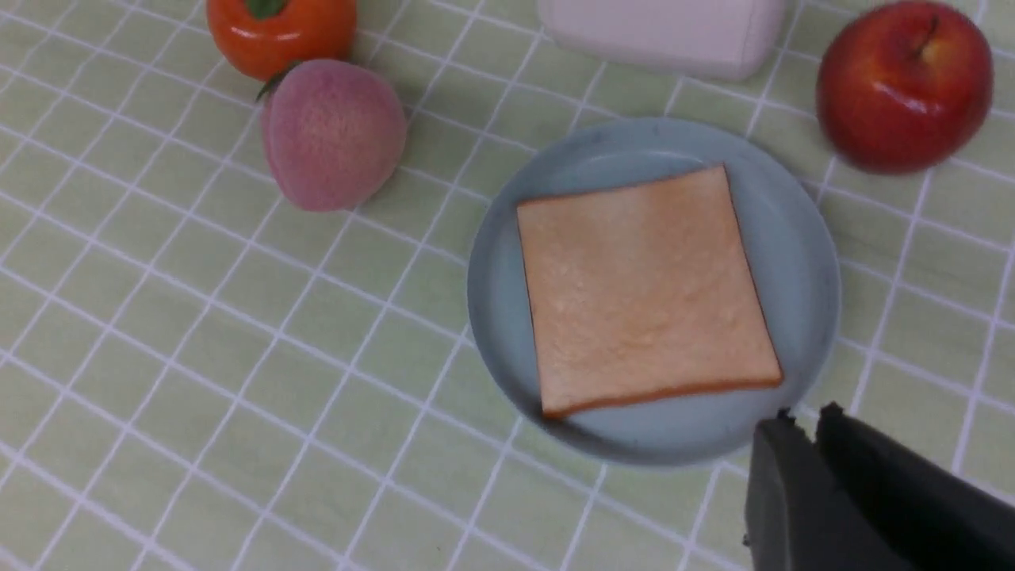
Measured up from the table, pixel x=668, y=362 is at 2.9 cm.
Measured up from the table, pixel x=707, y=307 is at 3.3 cm.
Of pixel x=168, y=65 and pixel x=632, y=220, pixel x=632, y=220 is higher.
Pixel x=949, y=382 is 0.0 cm above the table.
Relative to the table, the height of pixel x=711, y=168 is 2.0 cm.
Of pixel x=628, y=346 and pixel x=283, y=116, pixel x=283, y=116 is higher.
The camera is 35.7 cm above the table.
